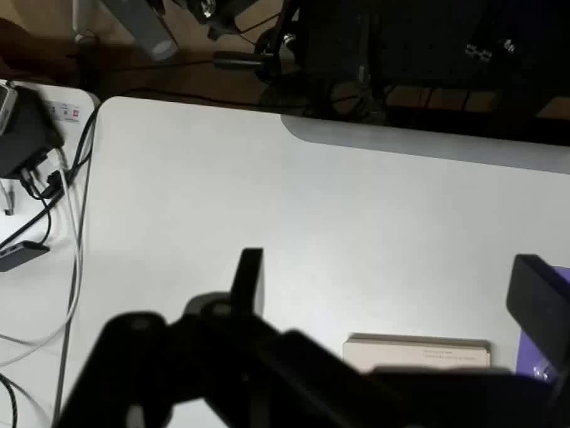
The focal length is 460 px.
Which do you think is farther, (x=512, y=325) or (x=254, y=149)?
(x=254, y=149)

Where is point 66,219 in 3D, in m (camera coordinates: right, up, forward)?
(-0.359, -0.008, 0.774)

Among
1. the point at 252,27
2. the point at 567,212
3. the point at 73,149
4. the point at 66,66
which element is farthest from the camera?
the point at 66,66

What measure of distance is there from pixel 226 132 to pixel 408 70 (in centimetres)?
38.8

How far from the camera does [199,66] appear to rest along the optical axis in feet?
4.99

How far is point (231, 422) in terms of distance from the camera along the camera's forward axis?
109 millimetres

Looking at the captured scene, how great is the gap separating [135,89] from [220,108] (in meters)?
1.02

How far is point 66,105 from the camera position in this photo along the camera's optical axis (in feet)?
2.52

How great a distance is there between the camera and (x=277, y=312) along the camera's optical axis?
2.198 feet

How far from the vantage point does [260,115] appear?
67.2cm

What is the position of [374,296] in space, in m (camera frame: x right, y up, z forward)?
(0.123, -0.114, 0.628)

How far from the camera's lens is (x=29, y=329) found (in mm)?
802

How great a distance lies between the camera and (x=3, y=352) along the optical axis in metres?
0.82

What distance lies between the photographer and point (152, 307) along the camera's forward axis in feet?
2.40

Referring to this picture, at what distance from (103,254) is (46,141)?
19.6 centimetres

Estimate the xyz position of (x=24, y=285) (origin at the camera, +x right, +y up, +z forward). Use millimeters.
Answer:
(-444, -121, 803)

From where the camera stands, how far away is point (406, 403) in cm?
7.7

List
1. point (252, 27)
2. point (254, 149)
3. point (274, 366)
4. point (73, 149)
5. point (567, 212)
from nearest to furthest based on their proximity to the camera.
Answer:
point (274, 366) < point (567, 212) < point (254, 149) < point (73, 149) < point (252, 27)

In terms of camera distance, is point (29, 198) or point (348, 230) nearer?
point (348, 230)

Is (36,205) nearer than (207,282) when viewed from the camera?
No

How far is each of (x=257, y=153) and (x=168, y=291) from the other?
0.843 feet

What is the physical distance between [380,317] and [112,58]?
140.6 centimetres
